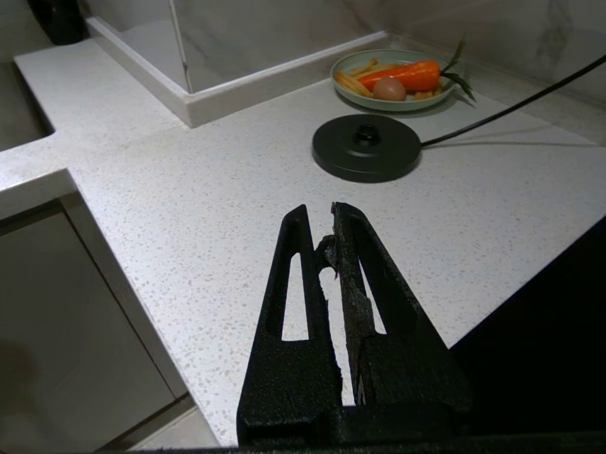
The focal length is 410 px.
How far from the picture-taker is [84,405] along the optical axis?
834 mm

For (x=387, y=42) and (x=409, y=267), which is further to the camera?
(x=387, y=42)

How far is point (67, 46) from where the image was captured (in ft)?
2.697

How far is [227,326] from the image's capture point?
1.130ft

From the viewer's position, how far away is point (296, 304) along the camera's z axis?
1.175 ft

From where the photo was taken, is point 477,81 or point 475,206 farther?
point 477,81

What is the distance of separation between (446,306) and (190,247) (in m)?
0.252

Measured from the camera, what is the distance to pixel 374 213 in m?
0.443

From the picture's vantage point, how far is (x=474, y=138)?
543mm

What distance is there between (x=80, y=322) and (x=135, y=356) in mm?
180

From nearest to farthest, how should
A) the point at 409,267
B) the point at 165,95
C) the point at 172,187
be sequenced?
the point at 409,267 < the point at 172,187 < the point at 165,95

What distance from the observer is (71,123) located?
1.976 feet

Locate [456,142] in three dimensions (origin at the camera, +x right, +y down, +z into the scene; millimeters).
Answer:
(202, -112, 536)

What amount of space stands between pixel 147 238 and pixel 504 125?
489mm

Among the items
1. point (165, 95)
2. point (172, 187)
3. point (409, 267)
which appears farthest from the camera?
point (165, 95)

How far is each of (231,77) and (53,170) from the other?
27.5 centimetres

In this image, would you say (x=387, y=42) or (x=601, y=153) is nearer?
(x=601, y=153)

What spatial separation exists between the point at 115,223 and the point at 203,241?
0.108 metres

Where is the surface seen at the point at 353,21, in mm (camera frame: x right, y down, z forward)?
(86, -347, 684)

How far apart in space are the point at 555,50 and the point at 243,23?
423 mm

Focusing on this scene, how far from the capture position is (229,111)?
1.989ft

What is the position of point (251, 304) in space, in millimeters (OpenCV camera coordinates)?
(-46, 69, 361)

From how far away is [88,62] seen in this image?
30.09 inches
